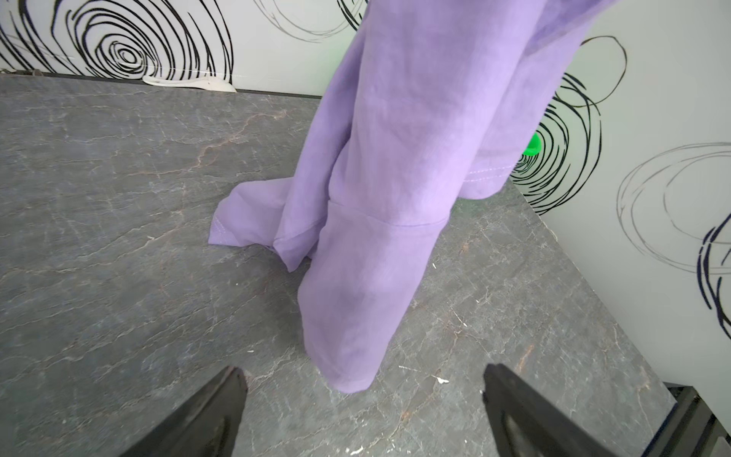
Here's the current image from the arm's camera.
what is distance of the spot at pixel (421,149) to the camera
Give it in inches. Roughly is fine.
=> 4 inches
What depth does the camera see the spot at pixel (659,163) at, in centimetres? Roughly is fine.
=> 45 centimetres
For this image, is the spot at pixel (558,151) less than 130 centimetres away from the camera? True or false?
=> true
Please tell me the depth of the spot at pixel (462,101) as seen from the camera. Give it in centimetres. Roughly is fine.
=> 10 centimetres
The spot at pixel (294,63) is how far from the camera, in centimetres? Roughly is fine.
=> 50 centimetres
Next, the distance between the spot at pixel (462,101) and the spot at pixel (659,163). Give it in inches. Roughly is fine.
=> 23 inches
